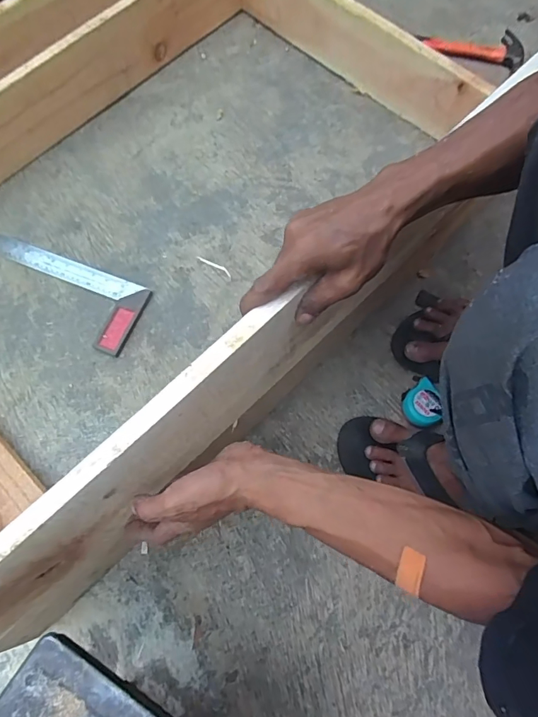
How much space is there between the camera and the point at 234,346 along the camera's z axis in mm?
385

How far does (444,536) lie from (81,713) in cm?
30.7

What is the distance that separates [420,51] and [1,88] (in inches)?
25.28

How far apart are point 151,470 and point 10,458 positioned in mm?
303

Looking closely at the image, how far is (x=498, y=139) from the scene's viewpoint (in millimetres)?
360

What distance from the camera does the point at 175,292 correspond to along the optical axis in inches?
28.42

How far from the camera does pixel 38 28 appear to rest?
32.96 inches

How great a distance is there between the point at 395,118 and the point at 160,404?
2.406ft

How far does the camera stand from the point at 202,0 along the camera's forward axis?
0.875 metres

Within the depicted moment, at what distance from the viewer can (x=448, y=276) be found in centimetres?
71.0

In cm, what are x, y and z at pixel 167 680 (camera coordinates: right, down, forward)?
(-12.6, 40.2, 52.1)

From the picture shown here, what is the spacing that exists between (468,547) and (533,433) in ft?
0.475

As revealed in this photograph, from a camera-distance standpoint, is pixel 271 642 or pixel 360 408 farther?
pixel 360 408

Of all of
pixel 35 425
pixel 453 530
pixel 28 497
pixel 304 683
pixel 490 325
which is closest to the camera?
pixel 490 325

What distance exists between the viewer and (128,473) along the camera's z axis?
1.286ft

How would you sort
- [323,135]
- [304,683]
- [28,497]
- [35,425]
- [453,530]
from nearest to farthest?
[453,530] < [304,683] < [28,497] < [35,425] < [323,135]

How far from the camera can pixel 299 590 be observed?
550 mm

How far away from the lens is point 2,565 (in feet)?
1.094

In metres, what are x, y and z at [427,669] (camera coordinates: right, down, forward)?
(0.196, 0.384, 0.509)

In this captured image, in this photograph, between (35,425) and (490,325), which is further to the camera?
(35,425)

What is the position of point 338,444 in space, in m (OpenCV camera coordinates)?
(0.098, 0.122, 0.611)

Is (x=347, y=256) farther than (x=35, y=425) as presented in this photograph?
No

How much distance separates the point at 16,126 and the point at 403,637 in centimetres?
96.7
